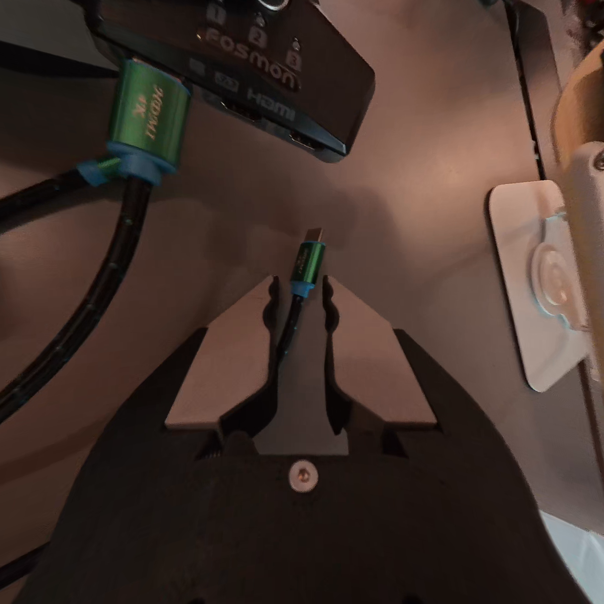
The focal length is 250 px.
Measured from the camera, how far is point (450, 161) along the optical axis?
23.9 cm

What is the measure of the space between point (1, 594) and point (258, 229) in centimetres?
18.8

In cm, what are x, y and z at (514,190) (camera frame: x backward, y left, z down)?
(-27.6, -23.1, -12.2)

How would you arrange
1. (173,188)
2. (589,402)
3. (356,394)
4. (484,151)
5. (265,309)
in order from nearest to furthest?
(356,394)
(265,309)
(173,188)
(484,151)
(589,402)

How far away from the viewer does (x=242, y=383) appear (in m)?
0.07

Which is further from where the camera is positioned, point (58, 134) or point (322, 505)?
point (58, 134)

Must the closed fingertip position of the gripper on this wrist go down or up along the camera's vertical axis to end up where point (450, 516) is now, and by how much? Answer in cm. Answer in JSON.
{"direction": "down", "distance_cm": 5.2}

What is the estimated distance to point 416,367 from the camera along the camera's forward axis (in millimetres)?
79

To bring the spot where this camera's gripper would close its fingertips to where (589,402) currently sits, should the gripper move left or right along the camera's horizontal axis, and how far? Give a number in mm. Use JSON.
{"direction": "right", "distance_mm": 374}

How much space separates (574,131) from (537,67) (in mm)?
281

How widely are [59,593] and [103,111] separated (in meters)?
0.17

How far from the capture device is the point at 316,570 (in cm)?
3.9

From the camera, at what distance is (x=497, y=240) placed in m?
0.26

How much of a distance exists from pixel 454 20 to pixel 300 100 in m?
0.31

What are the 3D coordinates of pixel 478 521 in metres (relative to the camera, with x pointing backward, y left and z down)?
(-0.044, -0.031, 0.038)

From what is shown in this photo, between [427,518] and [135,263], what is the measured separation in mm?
143

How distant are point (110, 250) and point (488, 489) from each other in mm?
112

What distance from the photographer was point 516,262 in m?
0.27

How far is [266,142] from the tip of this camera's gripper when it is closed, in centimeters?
9.0

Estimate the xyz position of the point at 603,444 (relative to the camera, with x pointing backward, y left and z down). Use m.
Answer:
(-0.339, -0.403, 0.190)

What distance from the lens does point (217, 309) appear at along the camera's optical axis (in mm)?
140

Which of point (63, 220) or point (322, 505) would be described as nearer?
point (322, 505)

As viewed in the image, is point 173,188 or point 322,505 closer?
point 322,505

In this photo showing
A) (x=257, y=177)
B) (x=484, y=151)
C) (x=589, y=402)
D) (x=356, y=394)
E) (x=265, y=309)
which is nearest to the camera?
(x=356, y=394)

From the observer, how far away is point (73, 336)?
74 mm

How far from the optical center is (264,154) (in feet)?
0.52

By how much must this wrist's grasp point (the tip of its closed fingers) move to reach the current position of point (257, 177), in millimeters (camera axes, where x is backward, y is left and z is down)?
(-3, 27, -62)
